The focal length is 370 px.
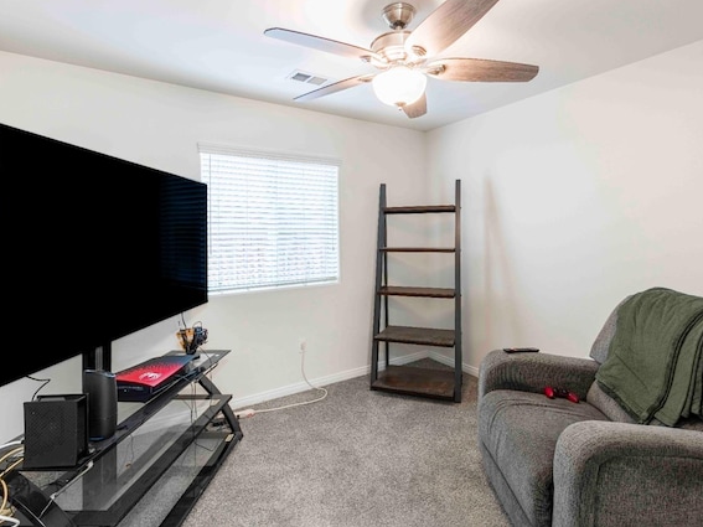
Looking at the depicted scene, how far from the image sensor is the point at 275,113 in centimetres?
299

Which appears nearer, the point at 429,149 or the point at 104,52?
the point at 104,52

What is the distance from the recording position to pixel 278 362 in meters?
3.06

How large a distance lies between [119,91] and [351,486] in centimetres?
275

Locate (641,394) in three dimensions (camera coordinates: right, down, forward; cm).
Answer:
(121, 55, 149)

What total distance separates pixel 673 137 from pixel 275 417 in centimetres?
312

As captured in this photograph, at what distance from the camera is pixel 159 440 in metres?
2.23

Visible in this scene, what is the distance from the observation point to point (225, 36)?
1.96 meters

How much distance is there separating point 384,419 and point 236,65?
8.33 feet

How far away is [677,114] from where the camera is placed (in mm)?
2038

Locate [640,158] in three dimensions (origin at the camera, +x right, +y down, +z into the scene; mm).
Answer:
(1785, -651, 2208)

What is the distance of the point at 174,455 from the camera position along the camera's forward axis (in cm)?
187

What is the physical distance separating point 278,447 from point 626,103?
3.07 meters

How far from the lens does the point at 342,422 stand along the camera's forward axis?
2622 millimetres

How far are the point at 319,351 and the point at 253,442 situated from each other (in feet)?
3.28

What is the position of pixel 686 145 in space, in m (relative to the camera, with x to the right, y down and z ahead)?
(1.89, -0.67, 2.01)

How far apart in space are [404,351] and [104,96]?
3191 mm

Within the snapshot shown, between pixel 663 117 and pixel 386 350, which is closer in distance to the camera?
pixel 663 117

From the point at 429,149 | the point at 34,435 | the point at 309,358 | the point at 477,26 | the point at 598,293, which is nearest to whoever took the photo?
the point at 34,435

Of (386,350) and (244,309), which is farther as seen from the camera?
(386,350)

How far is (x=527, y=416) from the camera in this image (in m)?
1.63

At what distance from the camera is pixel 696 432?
3.90 feet

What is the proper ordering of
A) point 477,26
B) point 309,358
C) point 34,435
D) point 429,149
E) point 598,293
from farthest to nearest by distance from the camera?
point 429,149
point 309,358
point 598,293
point 477,26
point 34,435
